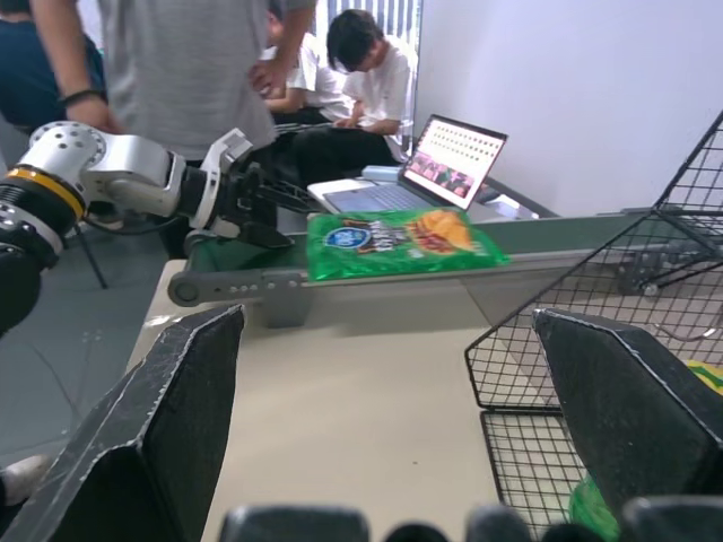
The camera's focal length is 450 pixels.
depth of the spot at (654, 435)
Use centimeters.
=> 6.6 centimeters or so.
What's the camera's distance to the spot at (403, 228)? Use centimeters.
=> Close to 51.6 centimeters.
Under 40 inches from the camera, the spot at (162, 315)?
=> Yes
